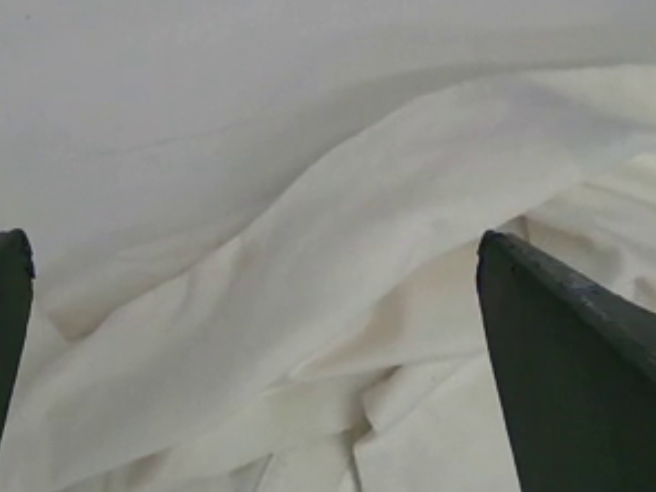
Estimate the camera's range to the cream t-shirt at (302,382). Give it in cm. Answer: 32.6
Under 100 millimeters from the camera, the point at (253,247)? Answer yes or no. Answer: No
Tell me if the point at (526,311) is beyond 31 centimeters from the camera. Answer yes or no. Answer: No
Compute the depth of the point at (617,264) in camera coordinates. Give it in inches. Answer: 11.5
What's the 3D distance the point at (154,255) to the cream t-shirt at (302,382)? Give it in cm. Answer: 8.5
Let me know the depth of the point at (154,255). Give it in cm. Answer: 36.2
